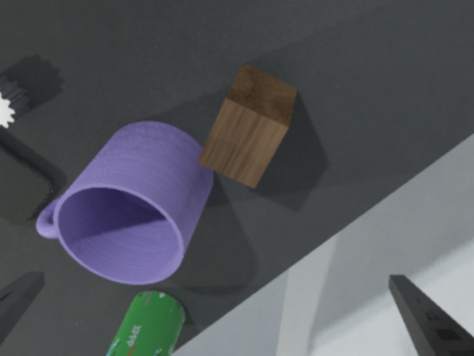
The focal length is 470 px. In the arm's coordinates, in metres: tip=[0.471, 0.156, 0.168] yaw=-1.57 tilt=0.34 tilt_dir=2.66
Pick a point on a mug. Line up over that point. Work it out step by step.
Mug: at (125, 220)
Where the gripper would land: (292, 42)
Error right in the picture ≈ -0.122 m
Error up in the picture ≈ -0.148 m
Picture right, in the arm's axes = (cos(yaw), sin(yaw)) = (cos(-1.57), sin(-1.57)) = (0.001, -1.000)
Picture up, in the arm's axes = (-sin(yaw), cos(yaw)) = (1.000, 0.001)
Move = error right × picture right + error up × picture up = -0.122 × (0.001, -1.000) + (-0.148) × (1.000, 0.001) = (-0.148, 0.122) m
Goal = tip + move = (0.471, 0.156) + (-0.148, 0.122) = (0.323, 0.278) m
Distance to move = √((-0.148)² + 0.122²) = 0.192 m
Lined up already (within 0.02 m)? 0.192 ≥ 0.02, so no
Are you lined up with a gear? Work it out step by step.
Gear: at (0, 101)
Where the gripper would land: (292, 42)
Error right in the picture ≈ -0.205 m
Error up in the picture ≈ -0.054 m
Picture right, in the arm's axes = (cos(yaw), sin(yaw)) = (cos(-1.57), sin(-1.57)) = (0.001, -1.000)
Picture up, in the arm's axes = (-sin(yaw), cos(yaw)) = (1.000, 0.001)
Move = error right × picture right + error up × picture up = -0.205 × (0.001, -1.000) + (-0.054) × (1.000, 0.001) = (-0.054, 0.205) m
Goal = tip + move = (0.471, 0.156) + (-0.054, 0.205) = (0.417, 0.361) m
Distance to move = √((-0.054)² + 0.205²) = 0.212 m
Lined up (within 0.02 m)? 0.212 ≥ 0.02, so no
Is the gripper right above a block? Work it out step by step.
Block: at (249, 127)
Where the gripper would land: (292, 42)
Error right in the picture ≈ -0.018 m
Error up in the picture ≈ -0.034 m
Picture right, in the arm's axes = (cos(yaw), sin(yaw)) = (cos(-1.57), sin(-1.57)) = (0.001, -1.000)
Picture up, in the arm's axes = (-sin(yaw), cos(yaw)) = (1.000, 0.001)
Move = error right × picture right + error up × picture up = -0.018 × (0.001, -1.000) + (-0.034) × (1.000, 0.001) = (-0.034, 0.018) m
Goal = tip + move = (0.471, 0.156) + (-0.034, 0.018) = (0.437, 0.174) m
Distance to move = √((-0.034)² + 0.018²) = 0.038 m
Lined up (within 0.02 m)? 0.038 ≥ 0.02, so no
